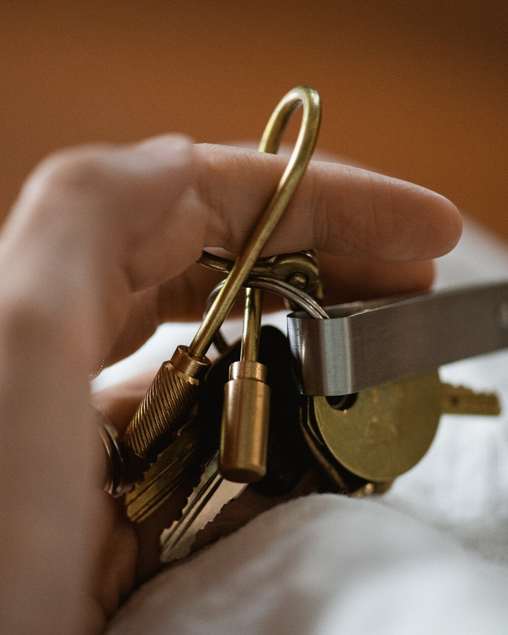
In the real scene, the brass keyring located at (272,205) and the key ring located at (277,291) are separated by 15 mm, point to point.
The camera's distance to the key ring located at (277,291) comes out to 167 mm.
As for the spot at pixel (341,277) and the brass keyring located at (272,205), the farther away is the spot at pixel (341,277).
Between the spot at pixel (326,208) and the spot at pixel (81,177), the greater distance from the camera belongs to the spot at pixel (326,208).
The silver key located at (198,511) is at a depth of 165 mm.
The direct distance between the silver key located at (198,511) and the spot at pixel (81,177) works out to 62 mm.
The spot at pixel (87,261) lies at roughly 145 mm from the camera.
